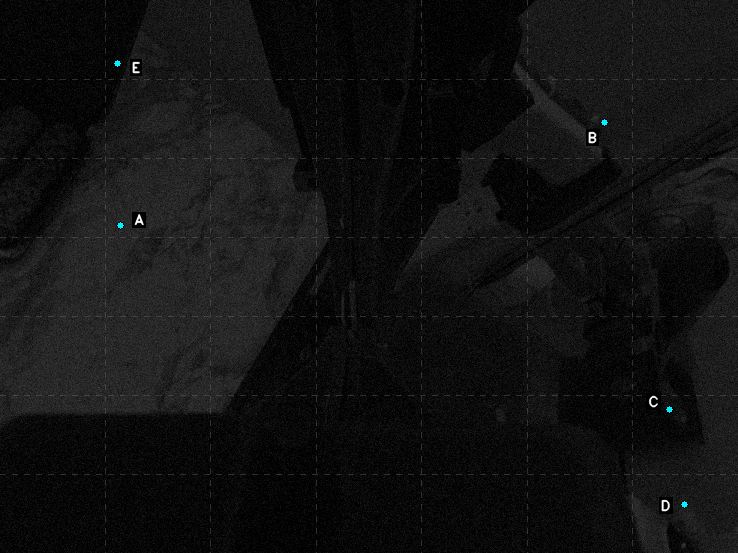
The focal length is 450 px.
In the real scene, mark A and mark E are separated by 8.0 inches, point to point.
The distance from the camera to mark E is 22.3 inches.
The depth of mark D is 80.3 inches.
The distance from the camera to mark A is 23.7 inches.
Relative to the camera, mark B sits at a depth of 26.9 inches.
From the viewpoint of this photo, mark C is 80.3 inches away.
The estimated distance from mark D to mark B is 84.2 inches.
